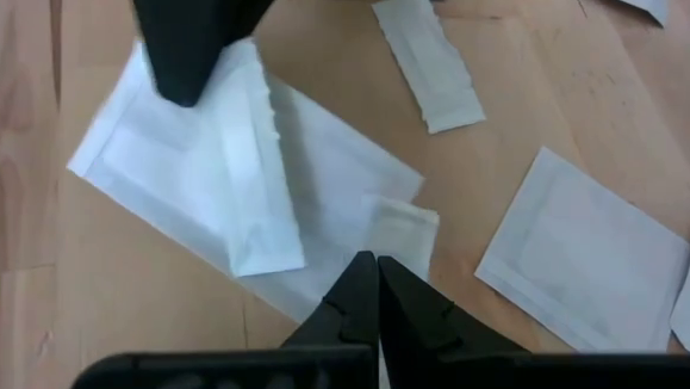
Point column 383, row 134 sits 13.3 cm from the camera.
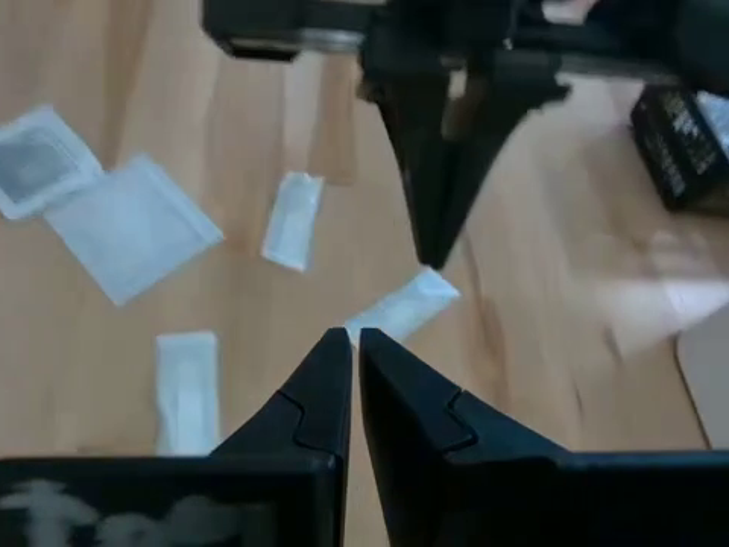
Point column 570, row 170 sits 32.5 cm from the camera.
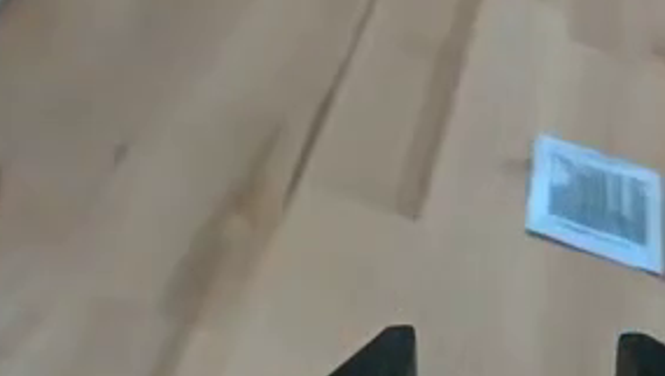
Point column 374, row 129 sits 28.6 cm from the camera.
